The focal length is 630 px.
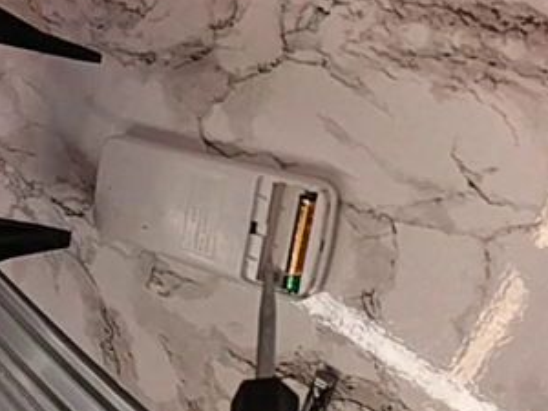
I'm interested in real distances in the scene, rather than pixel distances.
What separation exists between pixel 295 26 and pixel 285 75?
23mm

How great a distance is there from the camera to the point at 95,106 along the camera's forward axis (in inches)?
13.66

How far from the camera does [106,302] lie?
0.35m

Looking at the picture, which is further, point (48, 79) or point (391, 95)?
point (48, 79)

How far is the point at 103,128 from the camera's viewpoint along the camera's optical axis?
34.5cm

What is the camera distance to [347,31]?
0.886 ft

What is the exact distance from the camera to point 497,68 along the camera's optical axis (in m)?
0.24

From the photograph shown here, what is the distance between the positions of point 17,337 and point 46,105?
15.7 centimetres

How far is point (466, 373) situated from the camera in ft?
0.82

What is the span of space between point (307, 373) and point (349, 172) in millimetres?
95

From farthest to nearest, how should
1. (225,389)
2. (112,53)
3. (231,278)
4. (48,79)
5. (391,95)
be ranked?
(48,79), (112,53), (225,389), (231,278), (391,95)

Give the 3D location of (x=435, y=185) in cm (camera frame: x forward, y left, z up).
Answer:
(25.5, -6.7, 0.8)

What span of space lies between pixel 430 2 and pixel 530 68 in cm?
5.1

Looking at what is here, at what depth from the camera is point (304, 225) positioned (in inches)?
10.67

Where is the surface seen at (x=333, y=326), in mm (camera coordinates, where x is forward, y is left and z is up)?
(281, -27, -54)

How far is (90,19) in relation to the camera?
347 mm

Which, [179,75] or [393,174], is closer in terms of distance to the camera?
[393,174]

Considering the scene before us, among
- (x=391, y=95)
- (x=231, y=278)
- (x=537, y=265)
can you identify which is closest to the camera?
(x=537, y=265)

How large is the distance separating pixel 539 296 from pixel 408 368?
65 mm

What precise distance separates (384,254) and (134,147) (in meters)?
0.14

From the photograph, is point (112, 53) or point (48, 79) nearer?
point (112, 53)

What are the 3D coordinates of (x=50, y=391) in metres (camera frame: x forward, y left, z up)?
(0.382, 0.146, -0.121)

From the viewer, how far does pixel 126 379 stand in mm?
346
